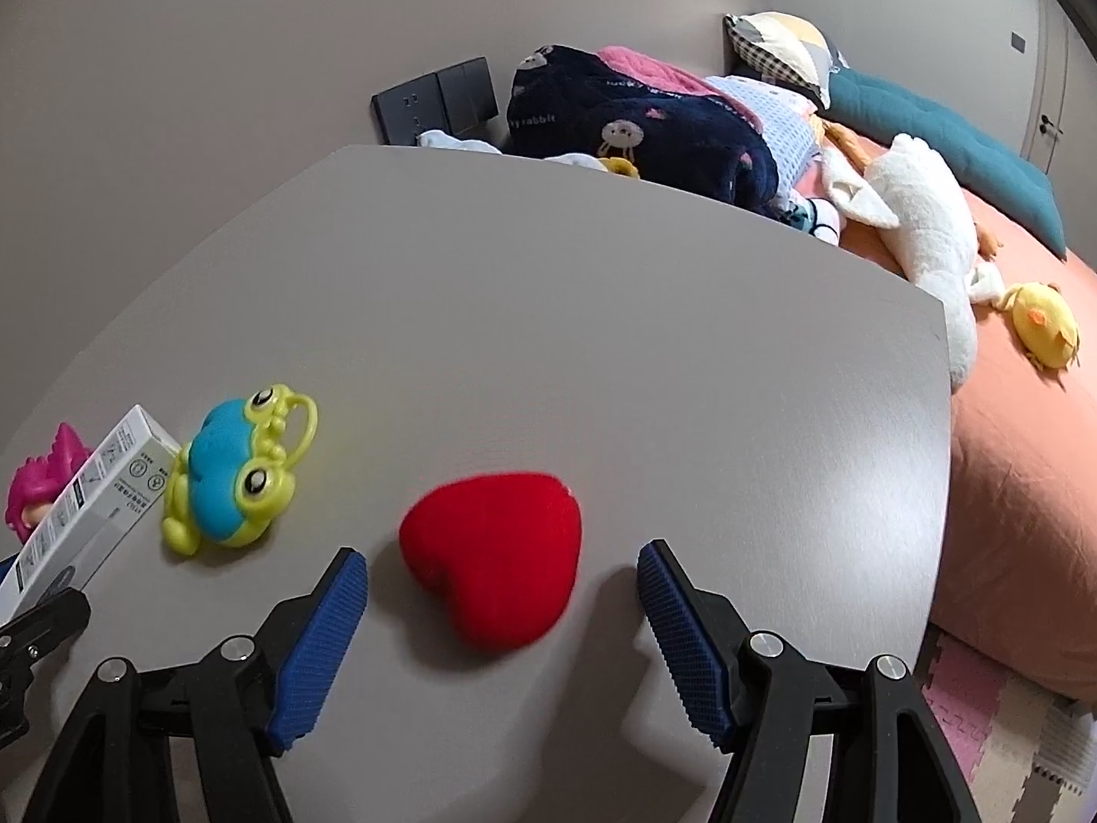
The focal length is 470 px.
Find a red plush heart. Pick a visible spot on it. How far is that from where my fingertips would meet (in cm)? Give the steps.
Where the fingertips would meet: at (504, 563), depth ≈ 12.9 cm
Red plush heart: at (491, 543), depth ≈ 10.8 cm
Forward = object depth - fingertip depth = 10.8 - 12.9 = -2.1 cm
Right of the fingertips ≈ -0.3 cm
Down from the fingertips ≈ -1.1 cm
Straight-line distance = sqrt(forward^2 + right^2 + down^2) = sqrt((-2.1)^2 + (-0.3)^2 + (-1.1)^2) = 2.4 cm
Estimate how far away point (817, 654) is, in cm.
9.7
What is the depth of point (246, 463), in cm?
13.0
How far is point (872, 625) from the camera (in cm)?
9.7
